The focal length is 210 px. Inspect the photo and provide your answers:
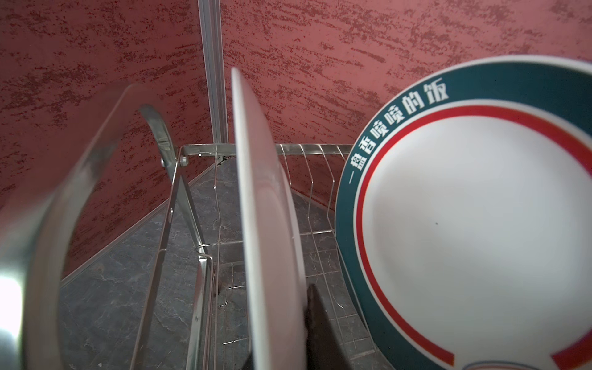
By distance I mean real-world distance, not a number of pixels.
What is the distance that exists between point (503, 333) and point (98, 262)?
0.604 meters

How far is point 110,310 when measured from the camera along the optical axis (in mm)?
376

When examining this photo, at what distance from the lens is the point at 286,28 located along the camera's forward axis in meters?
0.419

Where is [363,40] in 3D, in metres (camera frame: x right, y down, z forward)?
(0.125, -0.229, 0.365)

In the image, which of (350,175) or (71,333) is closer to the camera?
(350,175)

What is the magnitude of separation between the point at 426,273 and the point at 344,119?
357 mm

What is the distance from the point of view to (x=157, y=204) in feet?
1.894

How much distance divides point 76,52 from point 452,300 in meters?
0.534

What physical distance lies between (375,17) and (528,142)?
32.2 cm

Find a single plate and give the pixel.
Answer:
(266, 208)

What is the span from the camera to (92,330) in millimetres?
354

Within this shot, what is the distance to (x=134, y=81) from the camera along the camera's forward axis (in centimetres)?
40.1

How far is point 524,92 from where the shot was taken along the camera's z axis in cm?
11.0

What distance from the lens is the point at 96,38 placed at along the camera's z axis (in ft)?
1.072

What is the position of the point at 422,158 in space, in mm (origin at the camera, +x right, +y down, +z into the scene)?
(107, -17, 171)

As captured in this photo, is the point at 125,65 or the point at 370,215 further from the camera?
the point at 125,65

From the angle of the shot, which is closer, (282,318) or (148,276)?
(282,318)

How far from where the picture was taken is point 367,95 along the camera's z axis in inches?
16.15
